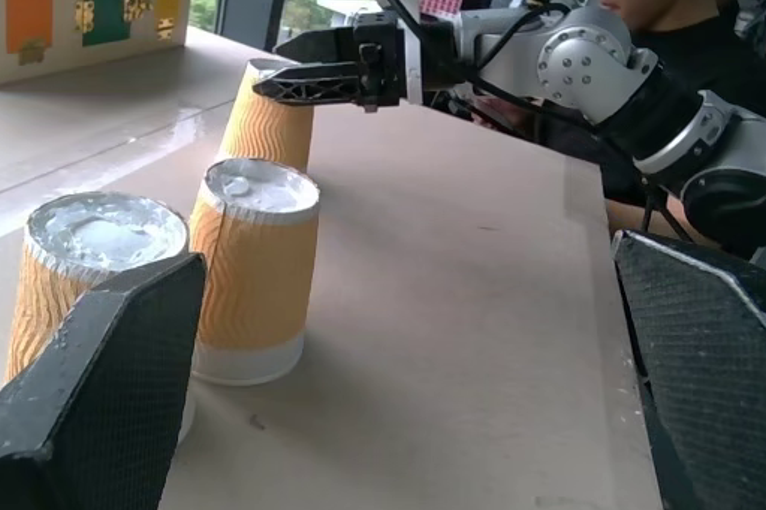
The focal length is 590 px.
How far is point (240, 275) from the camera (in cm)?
24.6
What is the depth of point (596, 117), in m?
0.388
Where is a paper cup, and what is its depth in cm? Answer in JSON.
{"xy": [256, 210], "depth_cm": 23.9}
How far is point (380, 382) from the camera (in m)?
0.291
